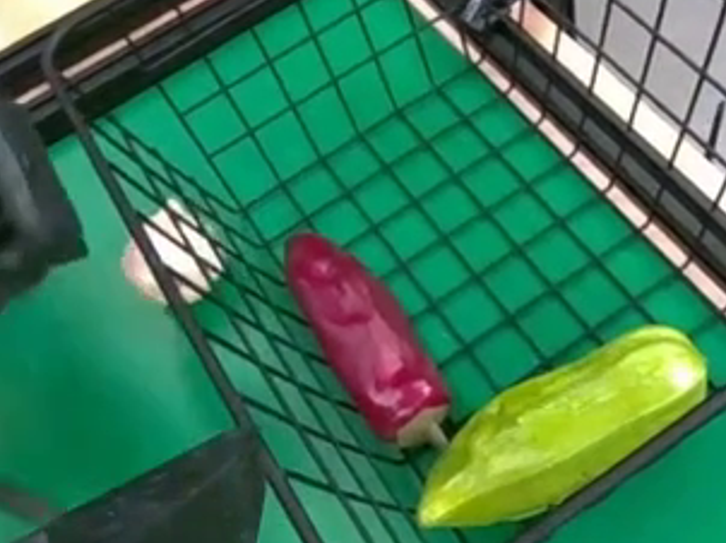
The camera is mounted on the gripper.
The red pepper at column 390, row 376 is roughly 4.1 cm across.
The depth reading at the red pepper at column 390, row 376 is 33.4 cm.
